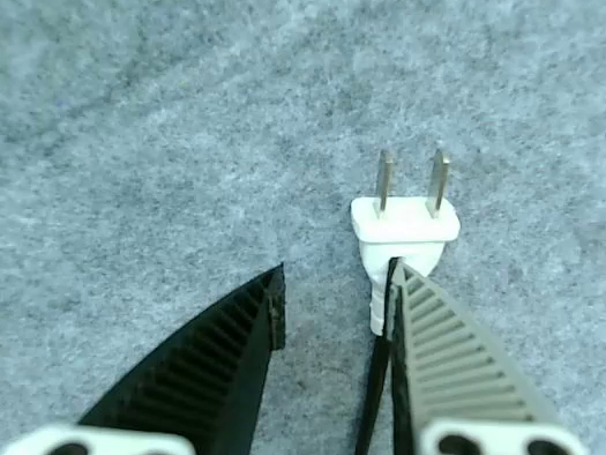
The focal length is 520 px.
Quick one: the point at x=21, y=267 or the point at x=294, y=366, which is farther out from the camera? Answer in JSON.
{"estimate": "point at x=294, y=366"}
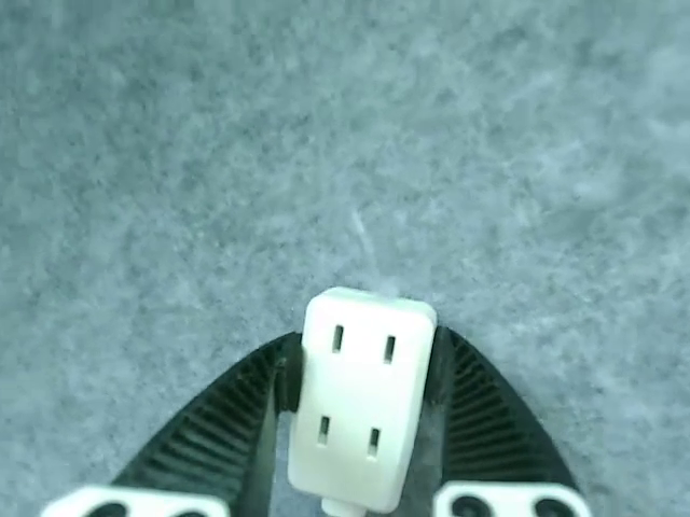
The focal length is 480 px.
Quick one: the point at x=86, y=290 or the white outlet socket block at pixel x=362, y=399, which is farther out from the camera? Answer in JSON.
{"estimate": "point at x=86, y=290"}
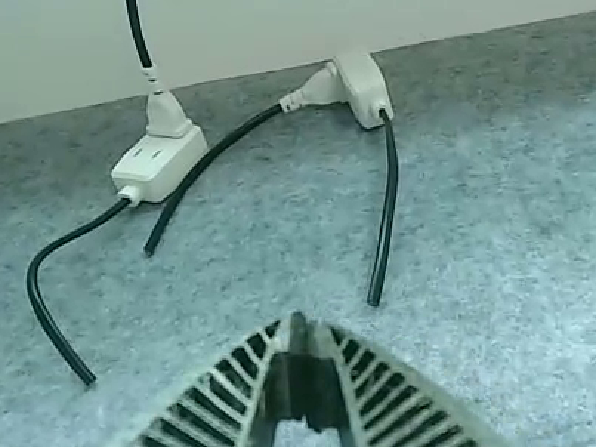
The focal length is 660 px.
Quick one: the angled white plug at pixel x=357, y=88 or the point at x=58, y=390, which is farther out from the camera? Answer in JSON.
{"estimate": "angled white plug at pixel x=357, y=88"}
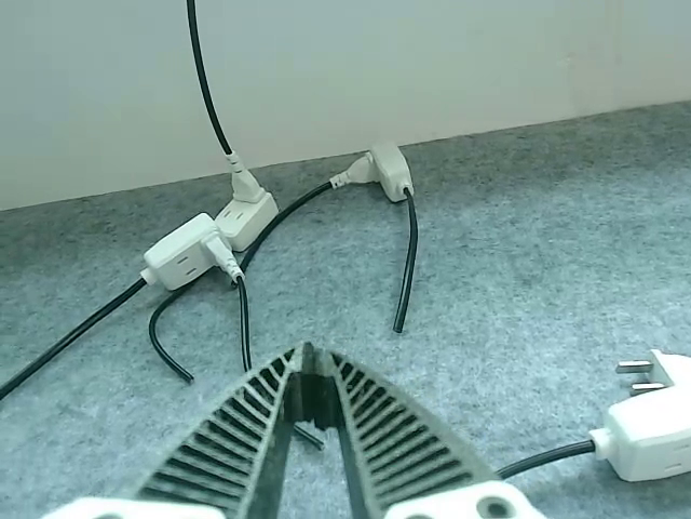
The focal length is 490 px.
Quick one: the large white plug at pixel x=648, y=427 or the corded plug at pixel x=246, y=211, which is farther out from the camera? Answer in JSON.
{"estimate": "corded plug"}
